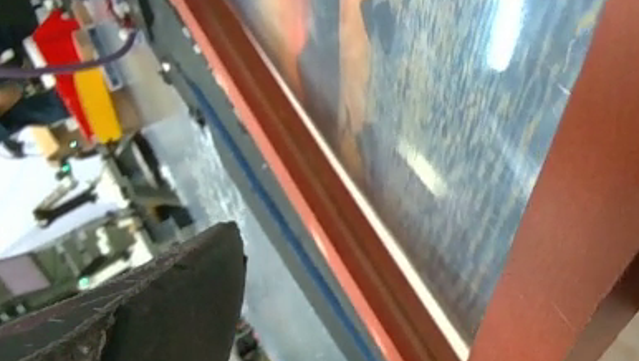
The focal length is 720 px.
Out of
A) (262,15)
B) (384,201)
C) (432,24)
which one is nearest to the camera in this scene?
(432,24)

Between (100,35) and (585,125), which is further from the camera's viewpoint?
(100,35)

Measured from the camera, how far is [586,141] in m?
0.10

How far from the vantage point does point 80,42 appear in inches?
40.08

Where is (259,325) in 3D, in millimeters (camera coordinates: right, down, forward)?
(-62, 160, 833)

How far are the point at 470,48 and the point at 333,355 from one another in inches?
15.64

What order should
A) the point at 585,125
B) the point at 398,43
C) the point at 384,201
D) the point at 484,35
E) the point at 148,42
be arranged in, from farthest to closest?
the point at 148,42, the point at 384,201, the point at 398,43, the point at 484,35, the point at 585,125

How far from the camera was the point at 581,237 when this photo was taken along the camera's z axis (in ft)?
0.36

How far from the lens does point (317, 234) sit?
286 millimetres

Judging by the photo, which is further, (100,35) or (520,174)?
(100,35)

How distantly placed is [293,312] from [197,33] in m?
0.30

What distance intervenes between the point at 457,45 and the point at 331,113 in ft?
0.35

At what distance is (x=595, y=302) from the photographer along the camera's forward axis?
11.3 cm

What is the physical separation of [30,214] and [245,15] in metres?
3.56

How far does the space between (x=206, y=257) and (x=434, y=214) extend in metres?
0.11

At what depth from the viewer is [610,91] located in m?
0.09

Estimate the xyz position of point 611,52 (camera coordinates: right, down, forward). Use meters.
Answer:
(0.035, -0.016, 0.082)

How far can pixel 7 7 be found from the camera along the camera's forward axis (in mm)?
593

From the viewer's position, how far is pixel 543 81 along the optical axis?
0.456 ft

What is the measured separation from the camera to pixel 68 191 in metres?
3.40

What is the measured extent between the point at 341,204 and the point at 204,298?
153mm

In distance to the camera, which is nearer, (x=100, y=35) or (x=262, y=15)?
(x=262, y=15)

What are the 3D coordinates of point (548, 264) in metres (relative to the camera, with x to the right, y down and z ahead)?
(0.042, 0.015, 0.126)
